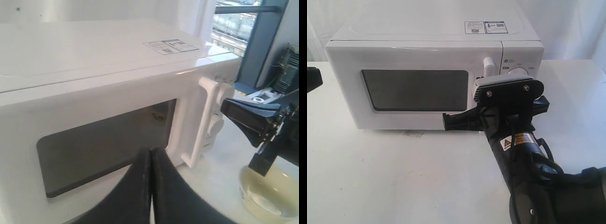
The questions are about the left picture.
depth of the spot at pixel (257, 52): 2296 mm
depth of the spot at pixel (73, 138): 294 mm
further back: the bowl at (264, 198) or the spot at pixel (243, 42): the spot at pixel (243, 42)
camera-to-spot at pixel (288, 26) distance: 2177 mm
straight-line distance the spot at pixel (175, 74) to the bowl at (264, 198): 323 mm
